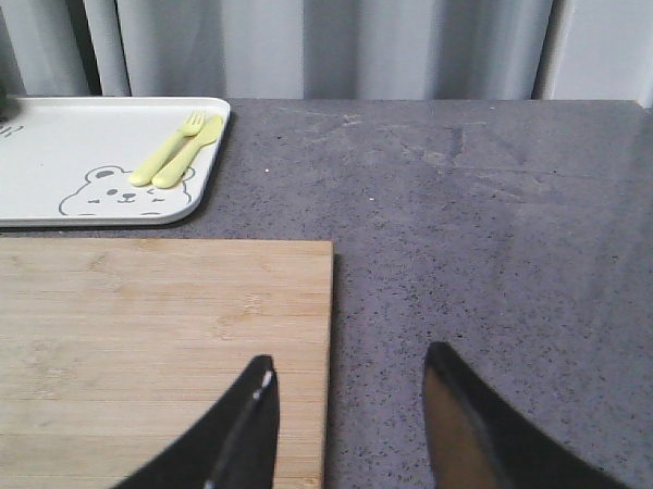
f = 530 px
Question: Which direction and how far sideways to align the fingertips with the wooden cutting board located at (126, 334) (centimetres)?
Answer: left: 14.3

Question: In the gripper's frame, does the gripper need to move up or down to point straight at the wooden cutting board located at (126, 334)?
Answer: down

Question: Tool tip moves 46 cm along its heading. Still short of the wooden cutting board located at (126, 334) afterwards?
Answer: nope

